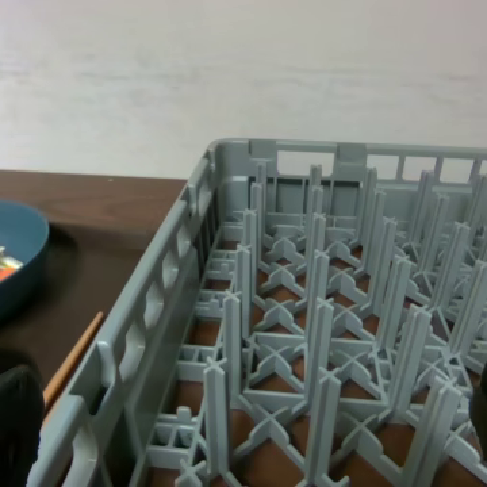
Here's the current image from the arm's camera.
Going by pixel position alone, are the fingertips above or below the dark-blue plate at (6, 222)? below
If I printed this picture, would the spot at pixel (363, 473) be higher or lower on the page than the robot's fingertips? lower
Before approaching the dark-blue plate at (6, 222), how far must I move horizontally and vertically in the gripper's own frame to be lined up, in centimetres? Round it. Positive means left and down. [25, 9]
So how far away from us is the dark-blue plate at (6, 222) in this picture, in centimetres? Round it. 44
